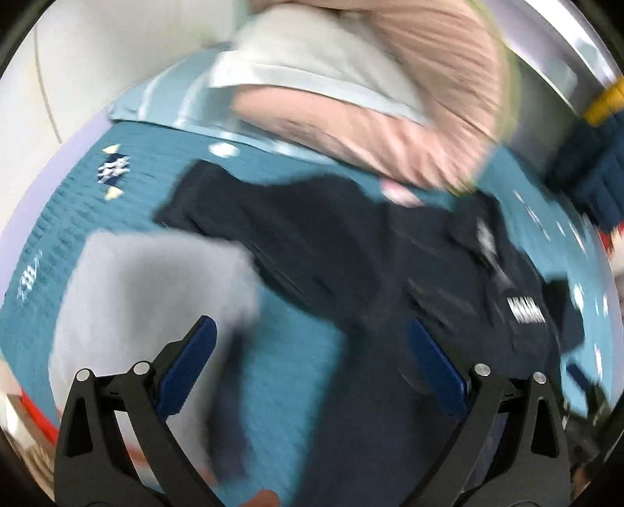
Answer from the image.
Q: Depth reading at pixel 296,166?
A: 34.5 cm
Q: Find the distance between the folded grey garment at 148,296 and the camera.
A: 15.4 cm
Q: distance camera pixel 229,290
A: 17.4 cm
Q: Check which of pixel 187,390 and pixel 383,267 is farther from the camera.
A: pixel 383,267
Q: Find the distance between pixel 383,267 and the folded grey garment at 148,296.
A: 23.3 cm
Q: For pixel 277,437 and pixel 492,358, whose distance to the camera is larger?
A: pixel 492,358
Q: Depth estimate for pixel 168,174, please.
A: 29.3 cm
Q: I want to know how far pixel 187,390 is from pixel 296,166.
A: 32.9 cm
